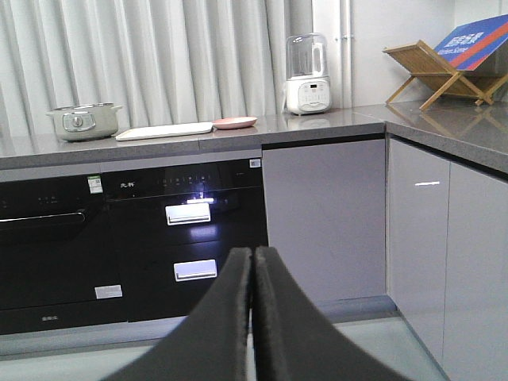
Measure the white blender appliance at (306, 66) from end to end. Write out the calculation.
Actual span ~ 35.1 cm
Endpoints: (304, 35), (309, 113)
Span in pixels = sqrt((309 - 304)**2 + (113 - 35)**2) = 78 px
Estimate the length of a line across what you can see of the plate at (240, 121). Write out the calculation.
Actual span ~ 17.7 cm
Endpoints: (214, 124), (256, 120)
Span in pixels = sqrt((256 - 214)**2 + (124 - 120)**2) = 42 px
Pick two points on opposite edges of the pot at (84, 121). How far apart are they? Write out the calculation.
Actual span ~ 13.5 cm
Endpoints: (83, 104), (86, 138)
Span in pixels = sqrt((86 - 83)**2 + (138 - 104)**2) = 34 px
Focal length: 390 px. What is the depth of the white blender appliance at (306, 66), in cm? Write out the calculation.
Depth = focal length * actual span / span in pixels = 390 * 35.1 / 78 = 175.5 cm
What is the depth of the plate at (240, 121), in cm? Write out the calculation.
Depth = focal length * actual span / span in pixels = 390 * 17.7 / 42 = 164.4 cm
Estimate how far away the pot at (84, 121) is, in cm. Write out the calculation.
Depth = focal length * actual span / span in pixels = 390 * 13.5 / 34 = 154.9 cm
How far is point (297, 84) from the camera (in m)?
1.808
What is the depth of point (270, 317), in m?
0.080
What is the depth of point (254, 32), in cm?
192.2
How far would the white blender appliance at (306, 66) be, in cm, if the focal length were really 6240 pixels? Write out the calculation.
Depth = focal length * actual span / span in pixels = 6240 * 35.1 / 78 = 2808.0 cm
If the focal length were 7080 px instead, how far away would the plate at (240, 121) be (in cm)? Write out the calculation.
Depth = focal length * actual span / span in pixels = 7080 * 17.7 / 42 = 2983.7 cm
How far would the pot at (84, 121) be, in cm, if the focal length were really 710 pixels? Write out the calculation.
Depth = focal length * actual span / span in pixels = 710 * 13.5 / 34 = 281.9 cm
